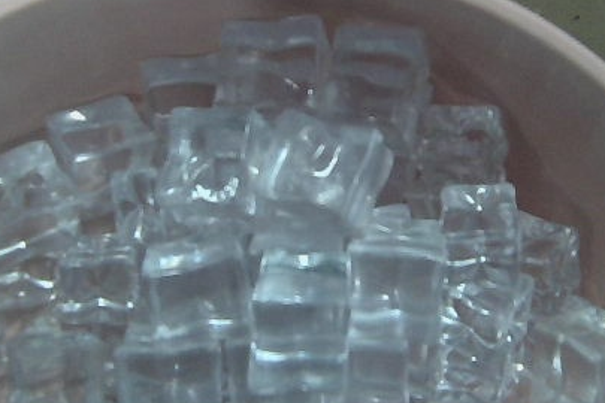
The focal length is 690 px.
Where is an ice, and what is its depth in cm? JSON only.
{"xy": [275, 61], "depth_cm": 15.6}
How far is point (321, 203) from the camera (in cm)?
15.9
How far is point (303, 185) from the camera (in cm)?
15.8
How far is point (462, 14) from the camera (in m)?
0.13
